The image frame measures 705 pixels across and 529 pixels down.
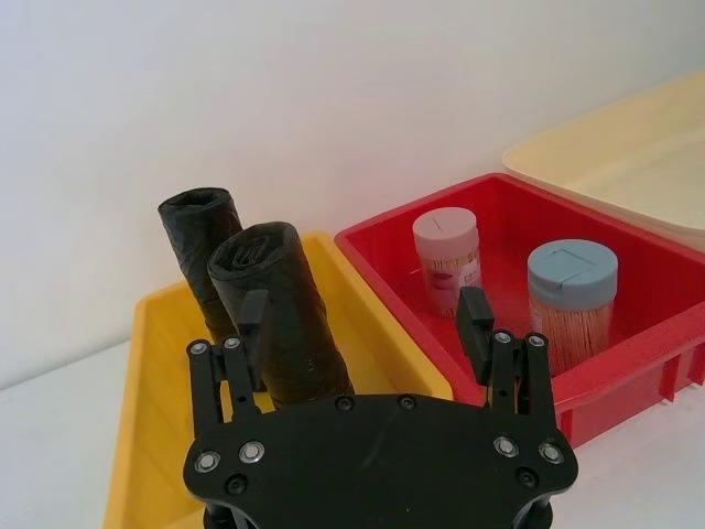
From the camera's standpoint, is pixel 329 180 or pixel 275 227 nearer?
pixel 275 227

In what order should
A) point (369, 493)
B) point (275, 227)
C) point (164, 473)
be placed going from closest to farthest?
point (369, 493)
point (275, 227)
point (164, 473)

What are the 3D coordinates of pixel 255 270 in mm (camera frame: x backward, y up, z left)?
(-191, -2, 42)

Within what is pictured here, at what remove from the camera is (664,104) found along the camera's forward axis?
550mm

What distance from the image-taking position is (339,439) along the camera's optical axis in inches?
4.32

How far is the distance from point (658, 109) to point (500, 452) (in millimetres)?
620

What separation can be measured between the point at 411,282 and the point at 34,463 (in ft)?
1.208

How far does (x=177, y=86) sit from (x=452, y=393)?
34.1 centimetres

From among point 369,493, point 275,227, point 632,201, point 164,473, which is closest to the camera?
point 369,493

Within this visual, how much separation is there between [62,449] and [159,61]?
34.0 cm

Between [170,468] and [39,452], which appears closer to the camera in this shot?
[170,468]

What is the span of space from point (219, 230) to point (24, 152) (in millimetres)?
198

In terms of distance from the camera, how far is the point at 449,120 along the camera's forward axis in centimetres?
50.4

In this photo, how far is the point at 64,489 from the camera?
0.330m

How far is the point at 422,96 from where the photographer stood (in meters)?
0.478

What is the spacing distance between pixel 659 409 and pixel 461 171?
0.338m

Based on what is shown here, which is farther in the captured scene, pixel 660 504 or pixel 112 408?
pixel 112 408

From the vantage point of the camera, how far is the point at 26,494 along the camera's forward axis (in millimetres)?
332

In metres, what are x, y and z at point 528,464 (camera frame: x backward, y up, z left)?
(-0.104, -0.048, -0.043)

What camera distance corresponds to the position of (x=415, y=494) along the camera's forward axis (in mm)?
98

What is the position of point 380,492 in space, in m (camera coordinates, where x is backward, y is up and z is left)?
(-0.098, -0.051, -0.007)

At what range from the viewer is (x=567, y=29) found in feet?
1.689

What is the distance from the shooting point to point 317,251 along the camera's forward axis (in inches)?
16.89
